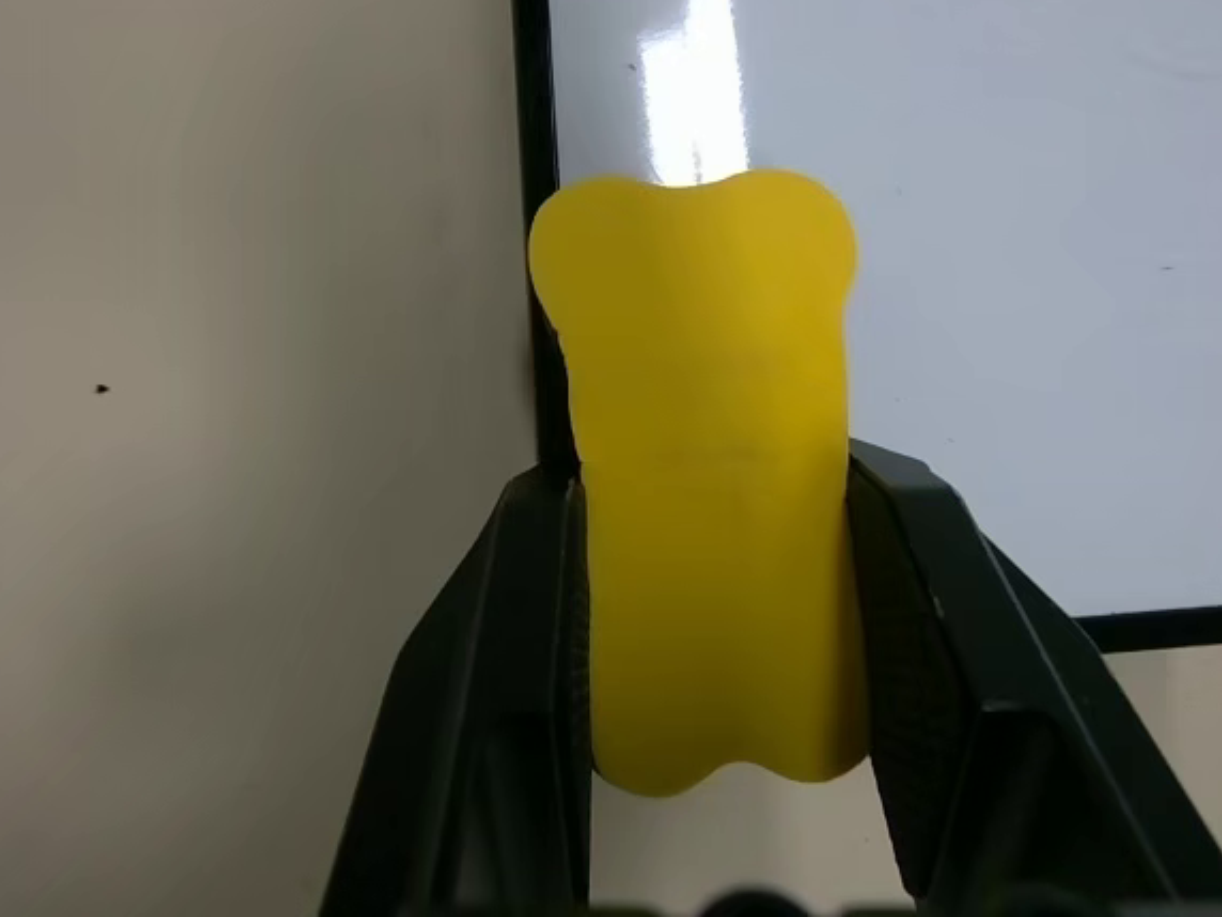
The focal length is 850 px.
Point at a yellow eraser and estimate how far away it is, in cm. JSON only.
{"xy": [691, 298], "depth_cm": 8.7}
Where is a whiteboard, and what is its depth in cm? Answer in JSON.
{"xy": [985, 120], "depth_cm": 10.7}
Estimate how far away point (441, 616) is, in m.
0.069
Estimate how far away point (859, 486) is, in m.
0.083
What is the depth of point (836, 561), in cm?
8.4
